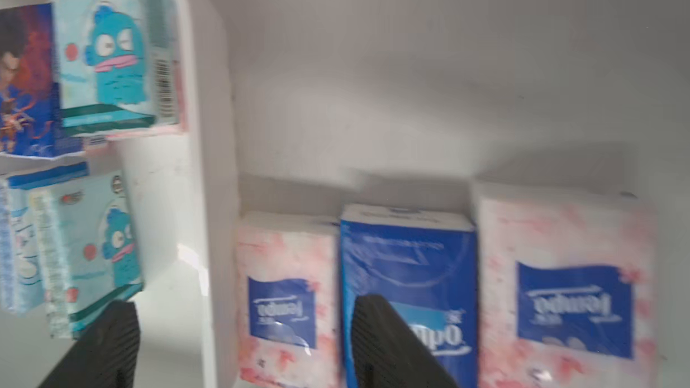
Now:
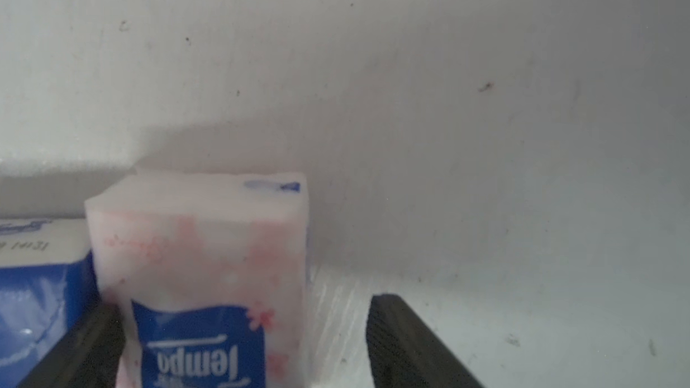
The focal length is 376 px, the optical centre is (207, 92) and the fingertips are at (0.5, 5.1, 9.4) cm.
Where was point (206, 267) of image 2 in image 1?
[586, 238]
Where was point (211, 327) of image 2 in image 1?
[587, 280]
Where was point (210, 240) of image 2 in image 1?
[591, 221]
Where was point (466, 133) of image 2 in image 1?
out of view
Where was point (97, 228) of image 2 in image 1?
[491, 211]
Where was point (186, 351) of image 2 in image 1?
[564, 297]
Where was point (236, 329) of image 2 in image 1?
[609, 281]
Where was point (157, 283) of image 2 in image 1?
[541, 249]
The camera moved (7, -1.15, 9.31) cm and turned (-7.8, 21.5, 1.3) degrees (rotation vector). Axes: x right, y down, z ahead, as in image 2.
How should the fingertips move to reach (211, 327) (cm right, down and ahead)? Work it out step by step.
Match in image 1: (587, 280)
Lens distortion: small
With the camera's turn undone = (587, 280) rotated by (7.8, -21.5, -1.3) degrees = (365, 180)
Shift in x = 365 − 211 = 154 px
Pixels from centre = 365 − 207 = 158 px
Depth = (focal length × move right − pixels from centre × move ahead) ÷ shift = (376 × 7 − 158 × 9.31) ÷ 154 = (2632 − 1470.98) ÷ 154 = 1161.02 ÷ 154 = 7.5 cm
Right of the camera ≈ 0.1 cm
Down from the camera ≈ 4.4 cm
From the fingertips = (right, down, depth) − fingertips = (0.1, 4.4, 7.5) − (0.5, 5.1, 9.4) = (-0.4, -0.7, -1.9) cm
Between the fingers? maybe
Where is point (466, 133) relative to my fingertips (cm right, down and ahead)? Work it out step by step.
Match in image 1: out of view, so can't triangulate
Estimated depth ≈ 10.2 cm
Right of the camera = (x − centre x) × depth ÷ focal length = (466 − 207) × 10.2 ÷ 376 = 7.0 cm
Down from the camera = (y − centre y) × depth ÷ focal length = (133 − 92) × 10.2 ÷ 376 = 1.1 cm
From the fingertips = (right, down, depth) − fingertips = (7.0, 1.1, 10.2) − (0.5, 5.1, 9.4) = (6.5, -4.0, 0.8) cm
Between the fingers? no
